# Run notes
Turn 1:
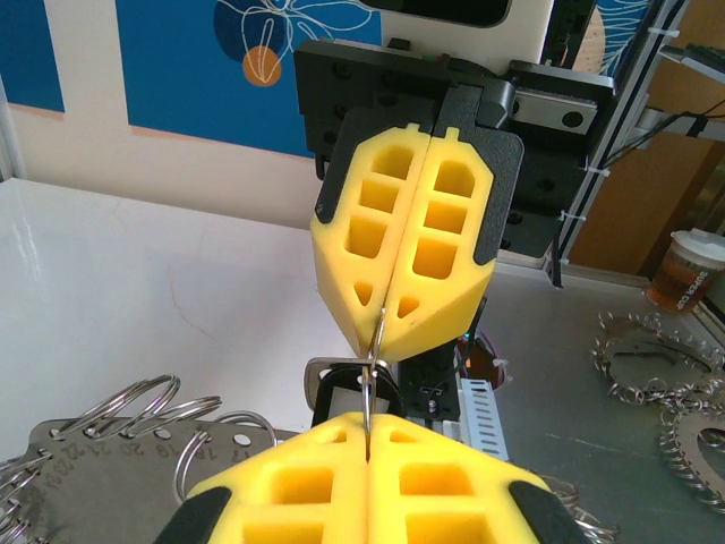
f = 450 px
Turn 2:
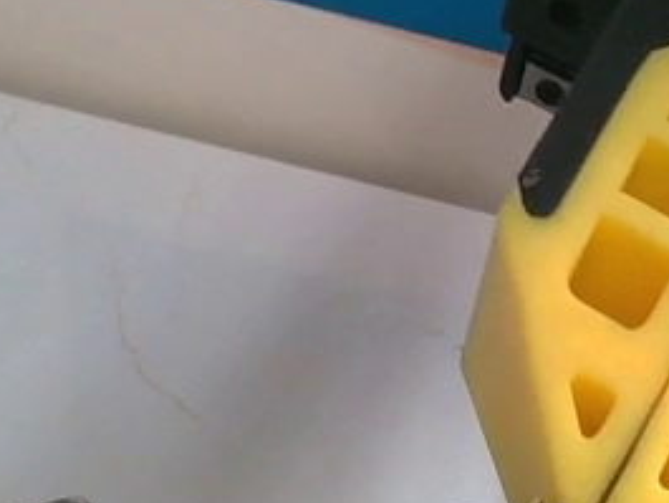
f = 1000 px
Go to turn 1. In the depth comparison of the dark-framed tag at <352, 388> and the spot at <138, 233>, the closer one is the dark-framed tag at <352, 388>.
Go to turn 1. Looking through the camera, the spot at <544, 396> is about 555mm away.
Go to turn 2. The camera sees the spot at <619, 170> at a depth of 111mm.
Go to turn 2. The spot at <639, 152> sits 112mm from the camera.
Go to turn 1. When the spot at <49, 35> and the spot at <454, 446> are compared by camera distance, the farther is the spot at <49, 35>.
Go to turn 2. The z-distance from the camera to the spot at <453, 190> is 840mm.
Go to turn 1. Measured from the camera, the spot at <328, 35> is 670mm away.
